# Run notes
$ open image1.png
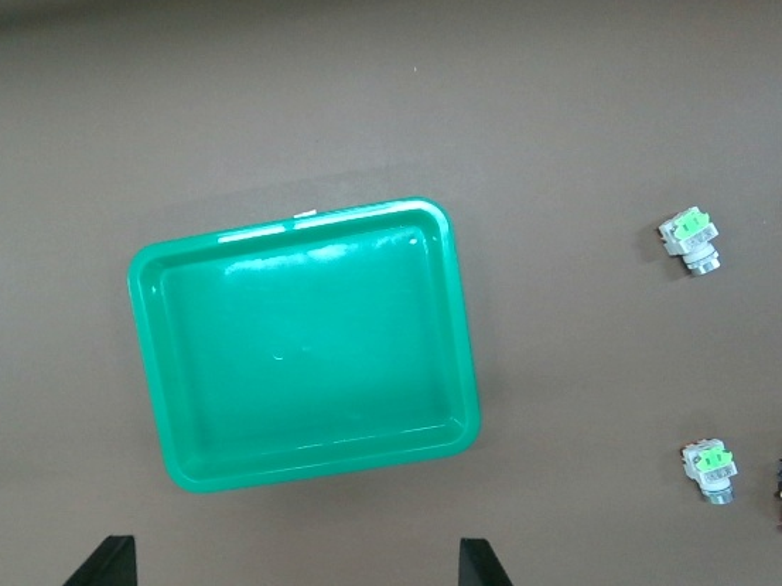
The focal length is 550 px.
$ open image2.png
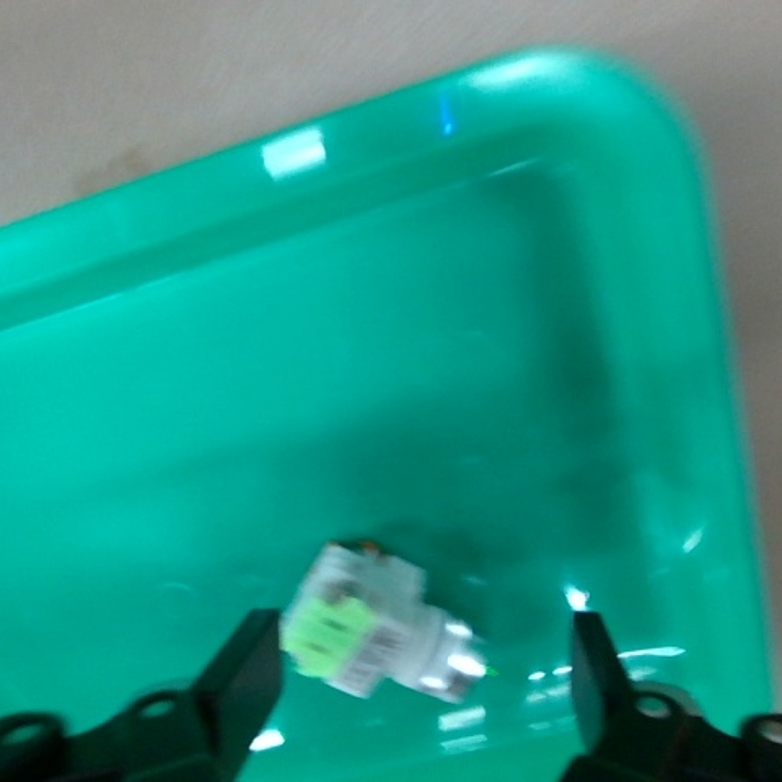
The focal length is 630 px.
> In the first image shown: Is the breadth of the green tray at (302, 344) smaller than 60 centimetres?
Yes.
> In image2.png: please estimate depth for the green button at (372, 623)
~20.6 centimetres.
